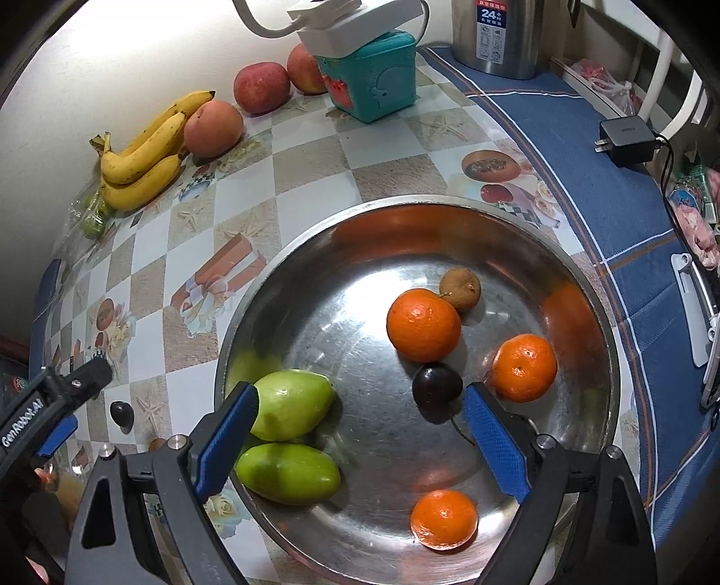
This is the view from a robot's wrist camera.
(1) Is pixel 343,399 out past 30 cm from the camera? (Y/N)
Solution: N.
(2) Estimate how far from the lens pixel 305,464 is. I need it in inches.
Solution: 4.9 in.
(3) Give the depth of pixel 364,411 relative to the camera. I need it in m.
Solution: Around 0.155 m.
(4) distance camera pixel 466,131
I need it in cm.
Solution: I'd say 19.9 cm.
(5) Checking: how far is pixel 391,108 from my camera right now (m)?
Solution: Somewhere near 0.214 m.
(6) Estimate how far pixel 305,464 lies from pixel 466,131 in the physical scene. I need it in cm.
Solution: About 28.3 cm.
